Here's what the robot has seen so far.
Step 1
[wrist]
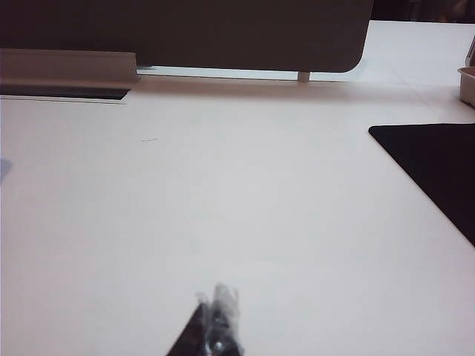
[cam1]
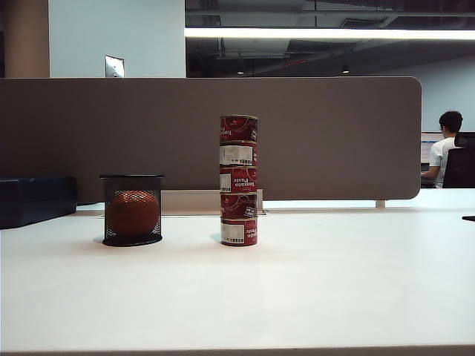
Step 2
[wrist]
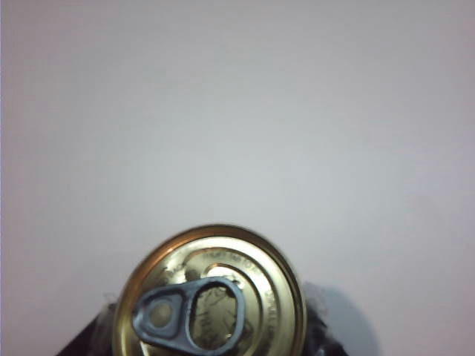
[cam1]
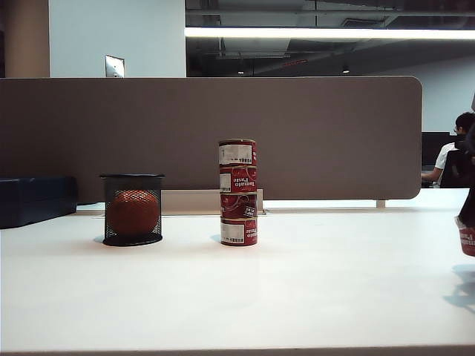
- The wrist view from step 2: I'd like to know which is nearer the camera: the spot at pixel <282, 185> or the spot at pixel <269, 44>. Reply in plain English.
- Comparing the spot at pixel <282, 185> with the spot at pixel <269, 44>, the nearer to the camera is the spot at pixel <282, 185>.
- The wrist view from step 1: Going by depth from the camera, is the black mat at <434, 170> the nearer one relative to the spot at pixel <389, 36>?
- yes
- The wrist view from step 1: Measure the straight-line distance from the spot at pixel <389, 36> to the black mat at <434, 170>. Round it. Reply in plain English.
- The direct distance between the spot at pixel <389, 36> and the black mat at <434, 170> works out to 84 cm.
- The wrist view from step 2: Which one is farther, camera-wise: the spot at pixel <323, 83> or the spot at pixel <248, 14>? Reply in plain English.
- Of the spot at pixel <323, 83> and the spot at pixel <248, 14>, the more remote from the camera is the spot at pixel <248, 14>.
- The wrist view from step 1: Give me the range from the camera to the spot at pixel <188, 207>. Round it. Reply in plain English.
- Relative to the camera, the spot at pixel <188, 207> sits at a depth of 35 cm.
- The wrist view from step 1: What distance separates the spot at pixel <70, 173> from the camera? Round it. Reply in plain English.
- In camera coordinates, the spot at pixel <70, 173> has a depth of 39 cm.
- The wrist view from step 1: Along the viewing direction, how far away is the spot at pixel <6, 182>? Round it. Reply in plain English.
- Looking through the camera, the spot at pixel <6, 182> is about 37 cm away.
